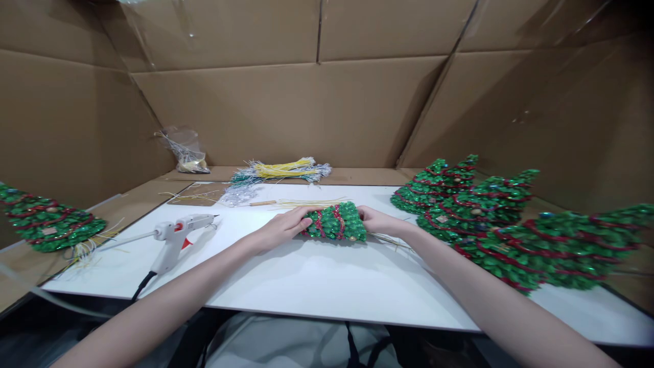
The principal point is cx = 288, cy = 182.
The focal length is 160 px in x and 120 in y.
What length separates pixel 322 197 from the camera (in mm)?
470

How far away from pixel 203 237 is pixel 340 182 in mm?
443

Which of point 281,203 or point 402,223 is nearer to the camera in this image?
point 402,223

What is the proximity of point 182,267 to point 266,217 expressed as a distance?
7.67 inches

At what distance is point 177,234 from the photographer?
10.72 inches

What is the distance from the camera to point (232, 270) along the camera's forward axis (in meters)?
0.236

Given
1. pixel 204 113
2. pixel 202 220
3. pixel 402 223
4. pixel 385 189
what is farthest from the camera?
pixel 204 113

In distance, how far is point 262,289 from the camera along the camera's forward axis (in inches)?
9.56

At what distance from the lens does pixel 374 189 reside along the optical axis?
50.6 cm

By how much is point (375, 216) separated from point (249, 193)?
1.158 feet

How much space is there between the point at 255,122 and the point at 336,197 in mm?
470

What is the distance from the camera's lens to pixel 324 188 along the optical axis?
0.518m

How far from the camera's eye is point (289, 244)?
12.51 inches

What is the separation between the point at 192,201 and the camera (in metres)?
0.467

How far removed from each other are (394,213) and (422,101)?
1.557ft

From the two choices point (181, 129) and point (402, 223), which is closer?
point (402, 223)

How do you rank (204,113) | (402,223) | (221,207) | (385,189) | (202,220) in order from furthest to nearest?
(204,113) → (385,189) → (221,207) → (202,220) → (402,223)

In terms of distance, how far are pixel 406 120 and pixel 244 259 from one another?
27.51 inches

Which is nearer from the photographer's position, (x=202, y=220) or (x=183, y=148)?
(x=202, y=220)

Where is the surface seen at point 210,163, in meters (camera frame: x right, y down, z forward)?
(-0.366, -0.119, 0.754)

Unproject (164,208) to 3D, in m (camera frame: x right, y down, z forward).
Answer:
(-0.340, 0.094, 0.440)

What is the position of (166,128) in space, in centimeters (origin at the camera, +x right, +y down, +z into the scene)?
(-48.5, -28.9, 63.7)

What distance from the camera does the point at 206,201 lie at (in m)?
0.465
